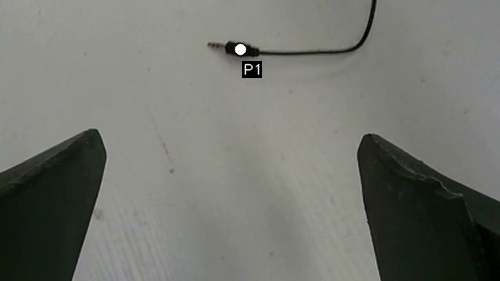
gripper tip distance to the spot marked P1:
0.15m
